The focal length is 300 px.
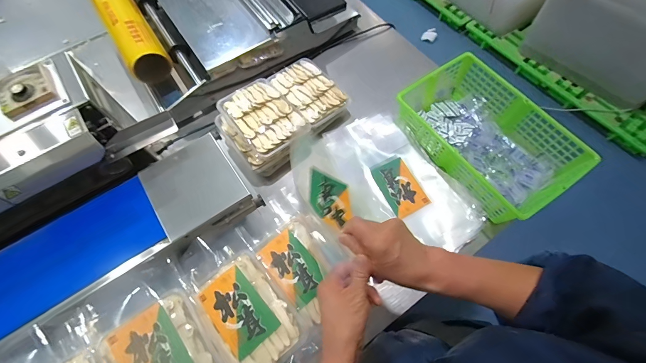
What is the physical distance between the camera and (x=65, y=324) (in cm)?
45.6

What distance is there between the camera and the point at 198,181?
0.553 metres

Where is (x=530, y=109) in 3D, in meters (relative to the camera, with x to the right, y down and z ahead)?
(0.432, -0.151, 0.622)

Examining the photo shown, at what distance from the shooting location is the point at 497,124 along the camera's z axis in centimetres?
68.6

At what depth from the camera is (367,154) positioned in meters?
0.657

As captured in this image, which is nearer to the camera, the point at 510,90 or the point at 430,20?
the point at 510,90

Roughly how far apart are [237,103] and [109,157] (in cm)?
26.2

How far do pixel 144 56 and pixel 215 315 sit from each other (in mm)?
596

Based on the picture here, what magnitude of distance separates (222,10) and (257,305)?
693 millimetres

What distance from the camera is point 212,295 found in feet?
1.545

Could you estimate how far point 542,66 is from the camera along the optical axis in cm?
160.8

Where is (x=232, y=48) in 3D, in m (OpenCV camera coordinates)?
(-0.215, -0.316, 0.709)

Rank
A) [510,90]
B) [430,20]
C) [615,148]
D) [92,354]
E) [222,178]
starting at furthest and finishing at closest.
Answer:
[430,20] > [615,148] > [510,90] > [222,178] > [92,354]

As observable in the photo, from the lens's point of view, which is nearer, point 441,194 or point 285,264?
point 285,264

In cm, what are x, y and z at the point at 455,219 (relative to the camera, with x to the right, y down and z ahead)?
(25.7, 7.3, 57.9)

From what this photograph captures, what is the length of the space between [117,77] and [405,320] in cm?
103.9

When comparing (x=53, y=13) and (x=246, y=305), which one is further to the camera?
(x=53, y=13)

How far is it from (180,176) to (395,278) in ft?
1.342

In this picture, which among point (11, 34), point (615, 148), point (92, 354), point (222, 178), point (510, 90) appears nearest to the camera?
point (92, 354)

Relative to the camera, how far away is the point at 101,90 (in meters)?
0.550

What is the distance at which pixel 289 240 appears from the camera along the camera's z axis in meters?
0.530

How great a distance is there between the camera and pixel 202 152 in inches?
21.75

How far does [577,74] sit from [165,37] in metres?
1.927
